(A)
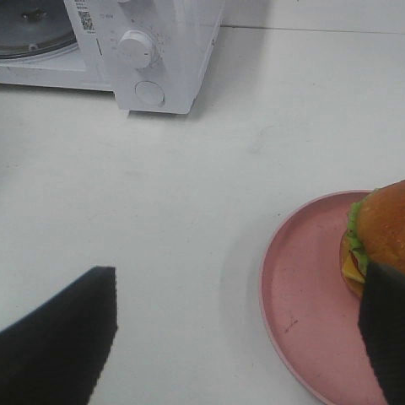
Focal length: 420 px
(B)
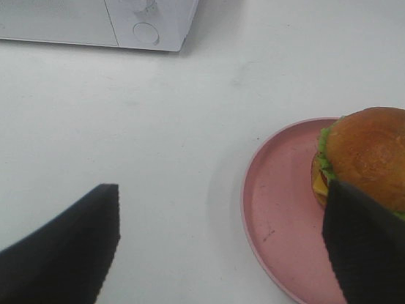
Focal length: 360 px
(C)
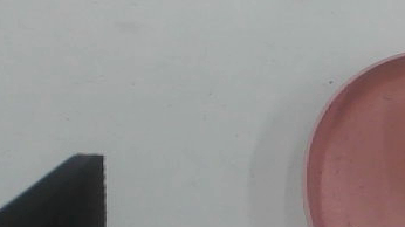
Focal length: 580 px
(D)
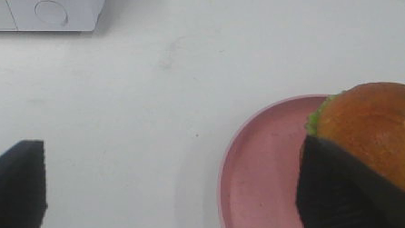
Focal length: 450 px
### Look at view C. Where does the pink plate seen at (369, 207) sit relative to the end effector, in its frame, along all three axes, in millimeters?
64 mm right, 161 mm down, 210 mm forward

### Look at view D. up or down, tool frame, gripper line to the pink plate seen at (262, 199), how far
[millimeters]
189 mm down

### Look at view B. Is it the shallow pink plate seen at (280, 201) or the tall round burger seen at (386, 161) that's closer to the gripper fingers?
the tall round burger

